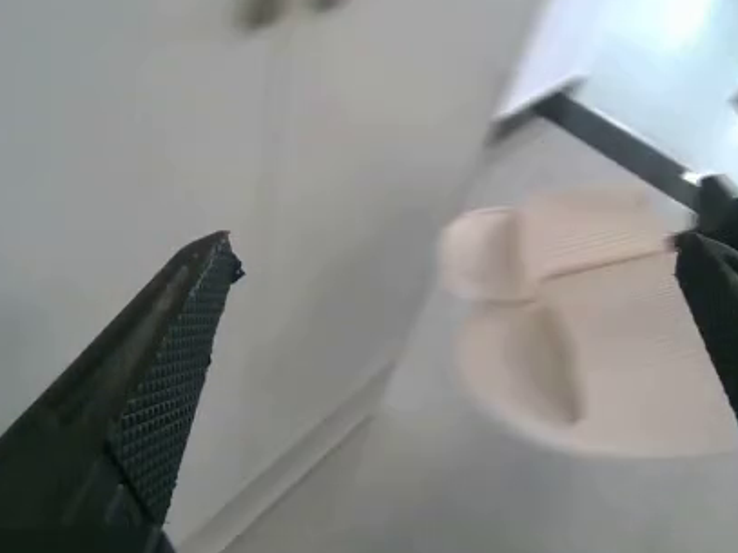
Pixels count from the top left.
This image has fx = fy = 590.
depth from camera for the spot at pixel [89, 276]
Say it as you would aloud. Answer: Twenty-four centimetres.
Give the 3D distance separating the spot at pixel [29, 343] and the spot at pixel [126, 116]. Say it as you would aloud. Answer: Ten centimetres.
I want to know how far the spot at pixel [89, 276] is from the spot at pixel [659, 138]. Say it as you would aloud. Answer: One hundred seventy-eight centimetres.
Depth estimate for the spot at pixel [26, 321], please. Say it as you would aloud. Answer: Twenty-three centimetres.
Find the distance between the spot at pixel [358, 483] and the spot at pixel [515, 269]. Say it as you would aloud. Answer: Fifty-five centimetres.
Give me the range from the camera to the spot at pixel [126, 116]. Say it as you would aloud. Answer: Twenty-one centimetres.
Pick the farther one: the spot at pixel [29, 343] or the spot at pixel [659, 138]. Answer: The spot at pixel [659, 138].
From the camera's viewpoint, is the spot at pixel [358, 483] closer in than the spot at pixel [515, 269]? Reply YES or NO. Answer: NO.
